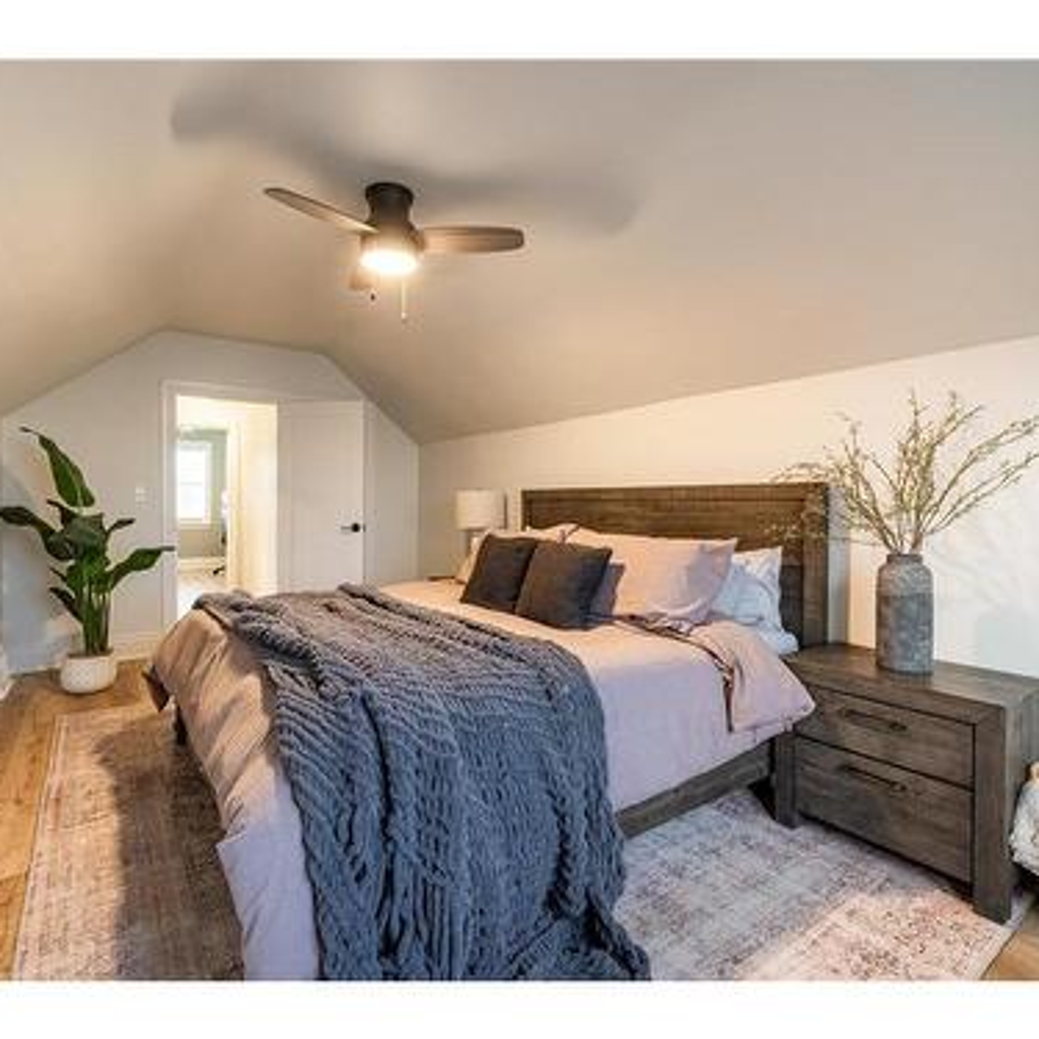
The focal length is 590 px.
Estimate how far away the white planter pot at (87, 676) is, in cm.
350.4
